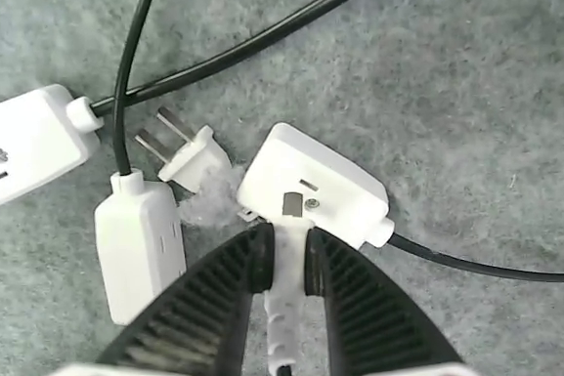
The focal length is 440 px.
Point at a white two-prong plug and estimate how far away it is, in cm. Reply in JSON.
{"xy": [281, 306], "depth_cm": 13.2}
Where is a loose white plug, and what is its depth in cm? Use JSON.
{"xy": [195, 154], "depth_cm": 15.7}
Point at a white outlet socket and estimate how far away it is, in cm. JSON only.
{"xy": [312, 193], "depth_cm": 15.1}
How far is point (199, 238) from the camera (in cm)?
18.0
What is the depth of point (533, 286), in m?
0.186
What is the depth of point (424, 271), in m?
0.185
